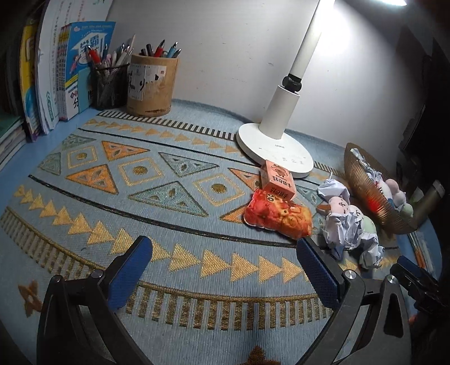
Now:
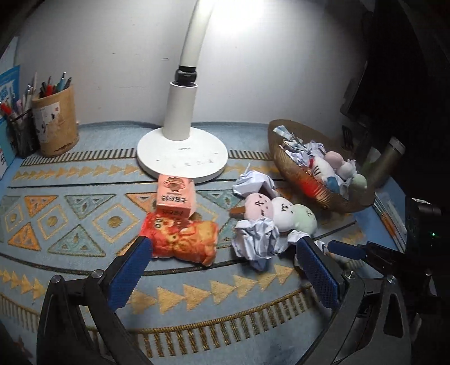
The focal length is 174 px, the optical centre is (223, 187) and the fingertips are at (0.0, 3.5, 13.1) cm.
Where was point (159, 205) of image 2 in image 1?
[272, 182]
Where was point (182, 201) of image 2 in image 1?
[288, 186]
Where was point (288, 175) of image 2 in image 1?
[360, 190]
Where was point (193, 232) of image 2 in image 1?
[299, 212]
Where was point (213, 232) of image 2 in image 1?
[310, 217]
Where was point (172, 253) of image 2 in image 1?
[279, 227]
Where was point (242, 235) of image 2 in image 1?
[336, 222]
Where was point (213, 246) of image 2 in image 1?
[310, 228]
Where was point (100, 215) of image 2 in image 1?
[202, 179]
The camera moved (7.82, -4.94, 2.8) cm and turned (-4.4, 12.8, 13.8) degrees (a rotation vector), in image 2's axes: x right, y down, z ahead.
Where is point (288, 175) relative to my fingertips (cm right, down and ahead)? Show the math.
Same point in image 1: (360, 190)
Lens distortion: too large to triangulate
Depth by eye ≈ 25.7 cm
Right of the camera ≈ 10.2 cm
Down from the camera ≈ -2.0 cm
From the fingertips = (right, down, depth) - fingertips = (10.2, -2.0, 25.7) - (0.0, 3.5, 13.1) = (10.2, -5.5, 12.6) cm
Between the fingers? no
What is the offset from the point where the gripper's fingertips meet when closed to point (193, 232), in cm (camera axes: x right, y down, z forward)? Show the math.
Same point in image 1: (299, 212)
Lens distortion: too large to triangulate
Depth by eye ≈ 17.3 cm
Right of the camera = (x - centre x) * depth / focal length = (193 - 223) * 17.3 / 174 = -3.0 cm
Down from the camera = (y - centre y) * depth / focal length = (232 - 187) * 17.3 / 174 = 4.5 cm
From the fingertips = (right, down, depth) - fingertips = (-3.0, 4.5, 17.3) - (0.0, 3.5, 13.1) = (-3.0, 1.0, 4.2) cm
Between the fingers? no
